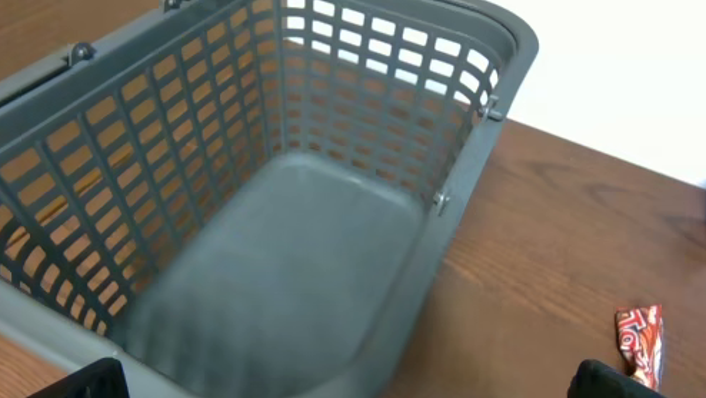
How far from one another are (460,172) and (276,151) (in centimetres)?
38.9

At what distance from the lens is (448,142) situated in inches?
20.60

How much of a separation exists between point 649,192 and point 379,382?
66.1 cm

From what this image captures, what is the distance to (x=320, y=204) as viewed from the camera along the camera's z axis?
59.7 centimetres

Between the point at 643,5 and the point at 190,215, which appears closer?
the point at 190,215

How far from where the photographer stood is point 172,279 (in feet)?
1.64

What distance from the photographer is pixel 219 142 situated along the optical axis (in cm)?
53.2

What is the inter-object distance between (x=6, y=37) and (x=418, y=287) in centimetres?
49.5

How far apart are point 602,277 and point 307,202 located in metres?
0.38

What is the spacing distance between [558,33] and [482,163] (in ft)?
1.57

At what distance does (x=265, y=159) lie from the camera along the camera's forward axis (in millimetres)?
623

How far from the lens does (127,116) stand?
39.1 cm

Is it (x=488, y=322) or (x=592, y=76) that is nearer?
(x=488, y=322)

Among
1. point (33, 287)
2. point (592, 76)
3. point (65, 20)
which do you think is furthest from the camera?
point (592, 76)

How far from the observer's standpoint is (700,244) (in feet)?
2.05

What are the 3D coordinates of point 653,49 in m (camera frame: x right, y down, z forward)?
(0.398, -0.198, 0.627)

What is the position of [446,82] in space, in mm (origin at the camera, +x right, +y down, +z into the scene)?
(97, -121, 490)

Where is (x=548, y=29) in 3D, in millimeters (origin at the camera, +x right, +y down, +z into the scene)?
(278, -241, 675)

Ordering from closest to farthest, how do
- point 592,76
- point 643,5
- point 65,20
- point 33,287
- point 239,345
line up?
point 33,287
point 239,345
point 65,20
point 643,5
point 592,76

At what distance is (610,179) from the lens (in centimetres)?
69.9

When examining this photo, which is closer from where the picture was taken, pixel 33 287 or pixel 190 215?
pixel 33 287

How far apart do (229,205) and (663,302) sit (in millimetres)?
542

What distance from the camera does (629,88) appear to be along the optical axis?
67.1 cm
